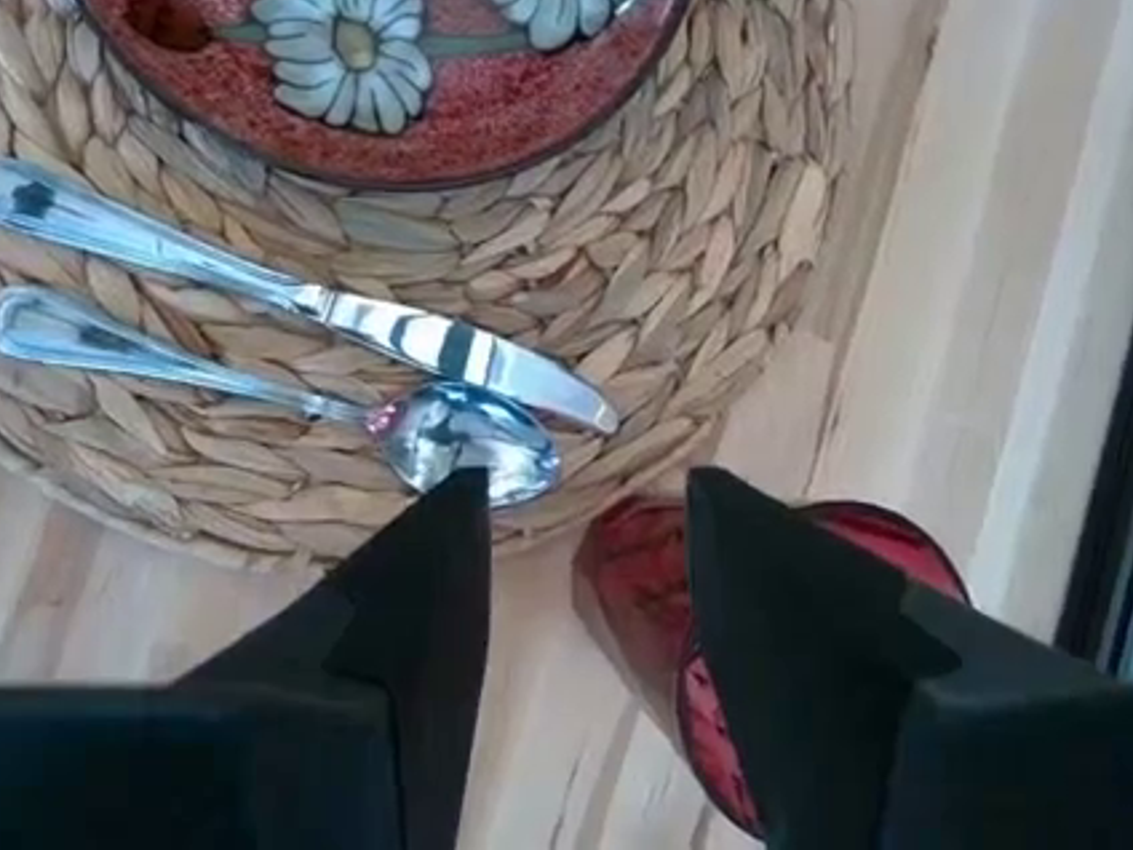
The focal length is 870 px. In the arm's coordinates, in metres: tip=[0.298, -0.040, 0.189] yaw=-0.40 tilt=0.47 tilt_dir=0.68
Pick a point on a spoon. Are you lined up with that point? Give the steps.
Spoon: pixel (450, 426)
Spot straight below the gripper: (421, 455)
Gap right in the image ~ 0.008 m
Gap up in the image ~ 0.009 m
Image right, in the arm's axes = (cos(yaw), sin(yaw)) = (cos(-0.40), sin(-0.40)) = (0.921, -0.389)
Image up, in the arm's axes = (-sin(yaw), cos(yaw)) = (0.389, 0.921)
Move = gap right * image right + gap up * image up = 0.008 * (0.921, -0.389) + 0.009 * (0.389, 0.921) = (0.011, 0.005) m
New position = tip + move = (0.298, -0.040) + (0.011, 0.005) = (0.309, -0.035) m
Distance to move = sqrt(0.011**2 + 0.005**2) = 0.012 m
Lined up (within 0.02 m)? 0.012 < 0.02, so yes
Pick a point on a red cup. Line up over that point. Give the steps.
Red cup: pixel (629, 565)
Spot straight below the gripper: (421, 455)
Gap right in the image ~ 0.061 m
Gap up in the image ~ -0.033 m
Image right, in the arm's axes = (cos(yaw), sin(yaw)) = (cos(-0.40), sin(-0.40)) = (0.921, -0.389)
Image up, in the arm's axes = (-sin(yaw), cos(yaw)) = (0.389, 0.921)
Move = gap right * image right + gap up * image up = 0.061 * (0.921, -0.389) + (-0.033) * (0.389, 0.921) = (0.043, -0.054) m
New position = tip + move = (0.298, -0.040) + (0.043, -0.054) = (0.341, -0.094) m
Distance to move = sqrt(0.043**2 + (-0.054)**2) = 0.069 m
Lined up already (within 0.02 m)? 0.069 >= 0.02, so no
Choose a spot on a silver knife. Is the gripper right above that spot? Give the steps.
Silver knife: pixel (22, 196)
Spot straight below the gripper: (421, 455)
Gap right in the image ~ -0.119 m
Gap up in the image ~ 0.078 m
Image right, in the arm's axes = (cos(yaw), sin(yaw)) = (cos(-0.40), sin(-0.40)) = (0.921, -0.389)
Image up, in the arm's axes = (-sin(yaw), cos(yaw)) = (0.389, 0.921)
Move = gap right * image right + gap up * image up = -0.119 * (0.921, -0.389) + 0.078 * (0.389, 0.921) = (-0.079, 0.118) m
New position = tip + move = (0.298, -0.040) + (-0.079, 0.118) = (0.219, 0.078) m
Distance to move = sqrt((-0.079)**2 + 0.118**2) = 0.142 m
Lined up (within 0.02 m)? 0.142 >= 0.02, so no
